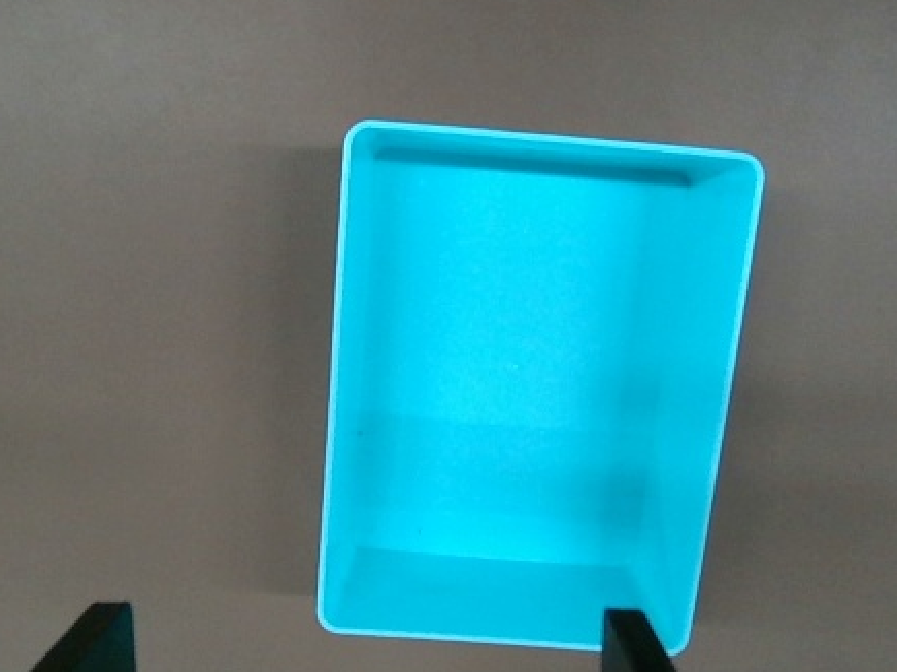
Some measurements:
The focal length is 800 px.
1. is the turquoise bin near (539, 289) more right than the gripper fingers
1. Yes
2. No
1.
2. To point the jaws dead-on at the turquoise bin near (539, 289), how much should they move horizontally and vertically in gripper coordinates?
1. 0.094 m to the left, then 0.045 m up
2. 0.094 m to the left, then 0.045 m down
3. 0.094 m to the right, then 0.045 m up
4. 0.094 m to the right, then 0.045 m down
3.
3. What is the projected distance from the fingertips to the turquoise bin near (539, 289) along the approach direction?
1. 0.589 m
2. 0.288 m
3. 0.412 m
3.
